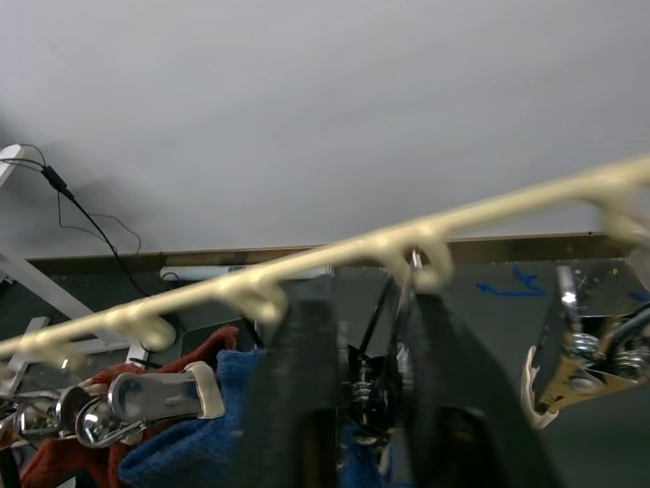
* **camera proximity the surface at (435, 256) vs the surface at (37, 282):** surface at (435, 256)
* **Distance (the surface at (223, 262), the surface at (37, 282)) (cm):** 47.9
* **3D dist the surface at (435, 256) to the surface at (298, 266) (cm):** 3.4
